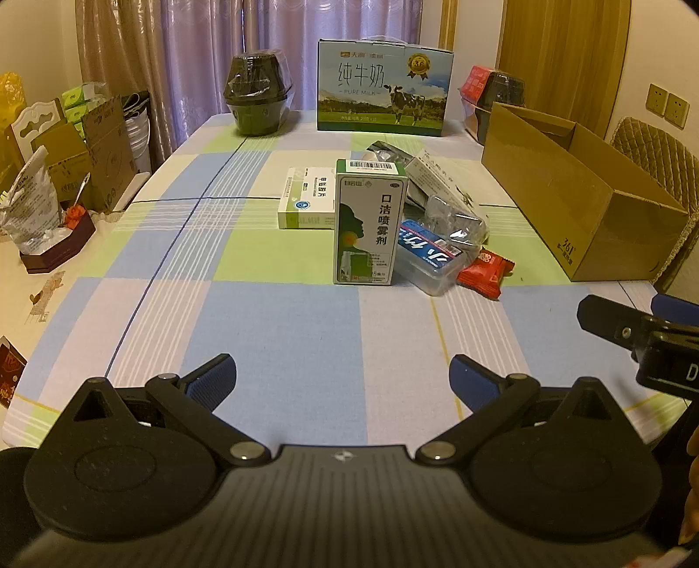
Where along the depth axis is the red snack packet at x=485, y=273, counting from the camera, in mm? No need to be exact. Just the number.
304
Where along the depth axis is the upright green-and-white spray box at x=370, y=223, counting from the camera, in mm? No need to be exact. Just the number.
268
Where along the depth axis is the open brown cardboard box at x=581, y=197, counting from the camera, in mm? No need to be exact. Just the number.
298
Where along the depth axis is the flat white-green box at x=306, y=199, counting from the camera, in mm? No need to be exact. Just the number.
375
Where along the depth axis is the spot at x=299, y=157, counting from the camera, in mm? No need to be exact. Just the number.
521
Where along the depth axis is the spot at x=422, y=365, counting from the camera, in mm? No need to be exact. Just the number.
246
